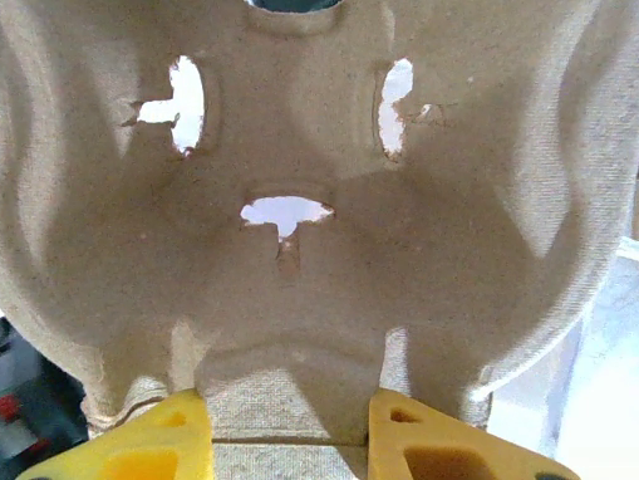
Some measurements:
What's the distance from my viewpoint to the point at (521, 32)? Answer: About 0.08 metres from the camera.
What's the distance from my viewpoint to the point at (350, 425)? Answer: About 0.09 metres from the camera.
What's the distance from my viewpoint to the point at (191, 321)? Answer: About 0.09 metres from the camera.
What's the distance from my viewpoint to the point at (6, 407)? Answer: About 0.14 metres from the camera.
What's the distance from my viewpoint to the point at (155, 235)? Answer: About 0.10 metres from the camera.
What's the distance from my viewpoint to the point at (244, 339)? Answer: About 0.09 metres from the camera.
